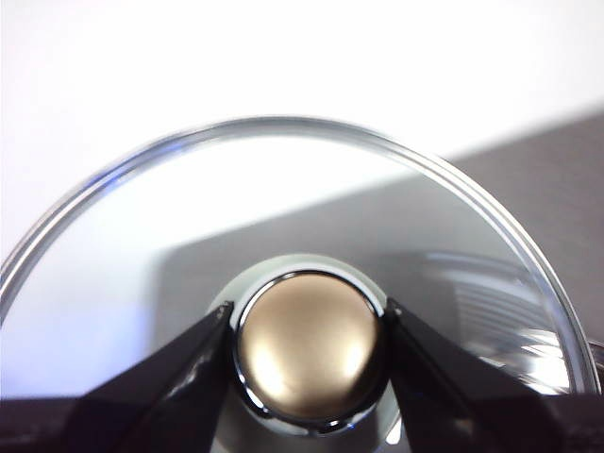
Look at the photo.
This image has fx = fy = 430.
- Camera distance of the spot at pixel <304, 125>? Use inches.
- 9.6 in.
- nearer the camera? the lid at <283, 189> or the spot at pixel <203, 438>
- The spot at pixel <203, 438>.
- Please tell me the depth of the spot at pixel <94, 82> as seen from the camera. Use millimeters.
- 623 mm.
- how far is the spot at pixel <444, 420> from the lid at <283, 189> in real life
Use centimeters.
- 65.1 cm.
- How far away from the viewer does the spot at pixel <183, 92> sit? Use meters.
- 0.655 m.
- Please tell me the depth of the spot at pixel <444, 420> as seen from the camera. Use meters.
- 0.087 m.
